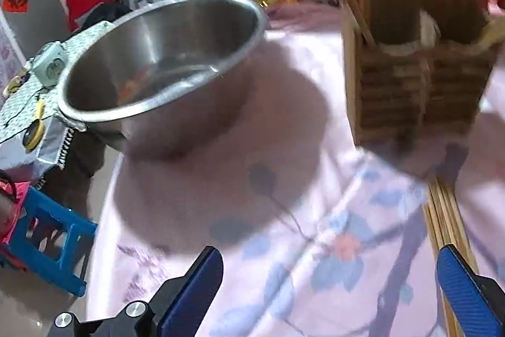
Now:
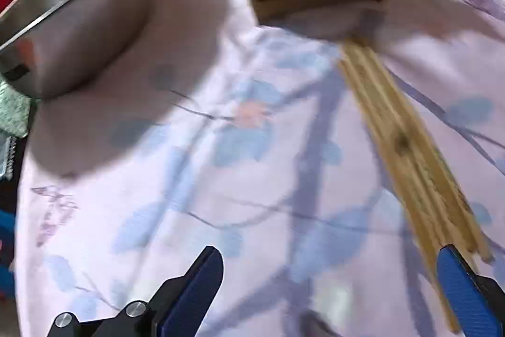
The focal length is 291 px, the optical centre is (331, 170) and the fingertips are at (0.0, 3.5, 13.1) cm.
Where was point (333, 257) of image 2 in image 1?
out of view
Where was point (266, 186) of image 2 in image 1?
[352, 313]
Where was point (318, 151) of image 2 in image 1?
[396, 291]
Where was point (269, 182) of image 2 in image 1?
[355, 310]
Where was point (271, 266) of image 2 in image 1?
out of view
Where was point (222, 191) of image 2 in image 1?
[316, 310]
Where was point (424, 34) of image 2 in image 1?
[496, 179]
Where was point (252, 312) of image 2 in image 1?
out of view
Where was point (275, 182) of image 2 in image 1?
[359, 311]
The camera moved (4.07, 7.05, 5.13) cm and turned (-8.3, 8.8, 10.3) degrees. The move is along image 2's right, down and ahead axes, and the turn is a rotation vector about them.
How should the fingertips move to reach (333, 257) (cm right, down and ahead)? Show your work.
Match in image 1: out of view, so can't triangulate
Estimated depth: about 15.8 cm
Right of the camera: about 0.1 cm
Down from the camera: about 4.9 cm
Offset = (right, down, depth) - fingertips = (0.1, 4.9, 15.8) - (0.0, 3.5, 13.1) = (0.1, 1.4, 2.7) cm
Between the fingers? no
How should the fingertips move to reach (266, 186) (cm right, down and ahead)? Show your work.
Match in image 1: (352, 313)
Lens distortion: too large to triangulate
Estimated depth: about 17.7 cm
Right of the camera = (x - centre x) * depth / focal length = (266 - 331) * 17.7 / 291 = -4.0 cm
Down from the camera = (y - centre y) * depth / focal length = (186 - 170) * 17.7 / 291 = 1.0 cm
Offset = (right, down, depth) - fingertips = (-4.0, 1.0, 17.7) - (0.0, 3.5, 13.1) = (-4.0, -2.5, 4.6) cm
Between the fingers? no
